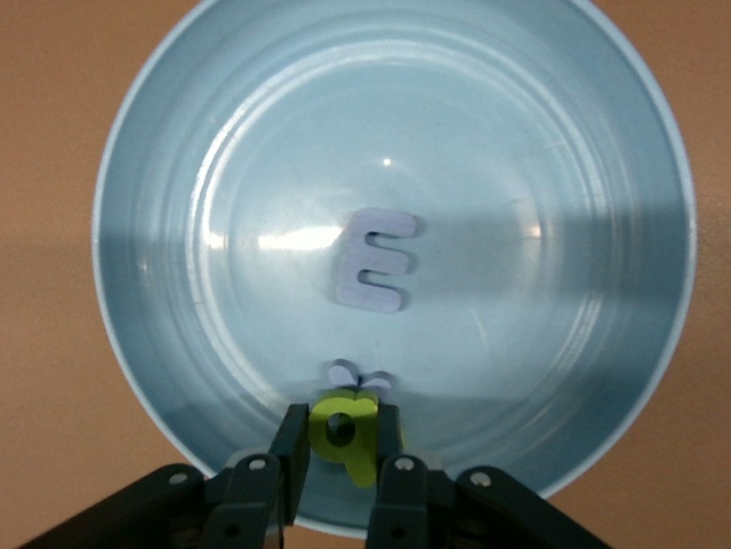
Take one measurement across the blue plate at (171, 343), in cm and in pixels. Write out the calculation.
Actual span ≈ 19.7 cm
Opposite edges: (93, 248), (695, 248)
Span in the image = 695 - 93 = 602 px
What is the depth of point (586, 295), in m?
0.156
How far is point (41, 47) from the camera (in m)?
0.183
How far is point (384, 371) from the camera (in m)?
0.169
